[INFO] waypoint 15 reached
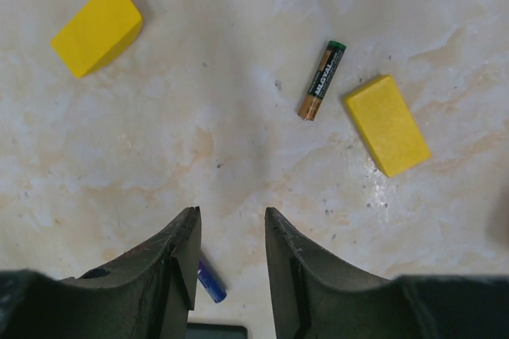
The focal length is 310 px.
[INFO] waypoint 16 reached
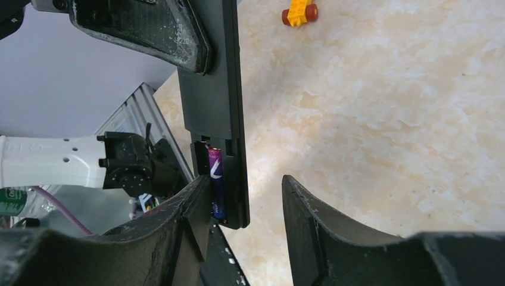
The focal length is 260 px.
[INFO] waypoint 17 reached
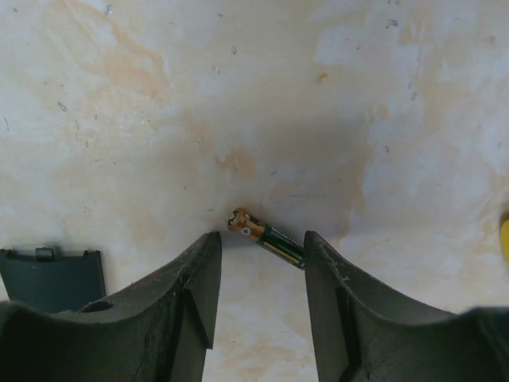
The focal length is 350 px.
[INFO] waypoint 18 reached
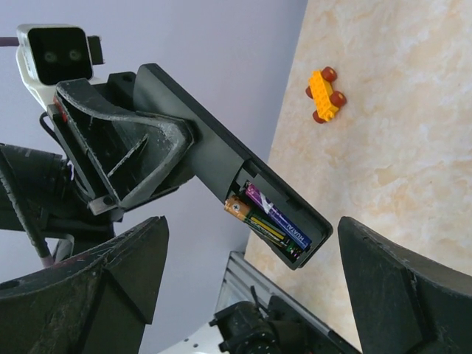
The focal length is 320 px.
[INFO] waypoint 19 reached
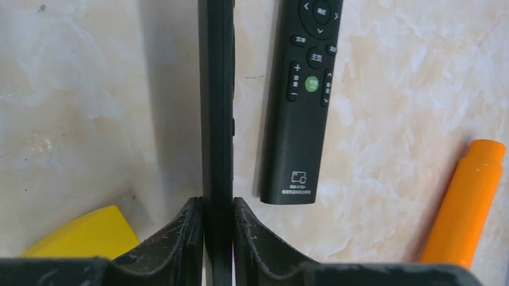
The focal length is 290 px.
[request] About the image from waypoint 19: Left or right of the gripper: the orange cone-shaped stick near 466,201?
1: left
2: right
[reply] 2
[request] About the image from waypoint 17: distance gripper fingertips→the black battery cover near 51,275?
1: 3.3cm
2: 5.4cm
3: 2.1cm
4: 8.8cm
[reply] 4
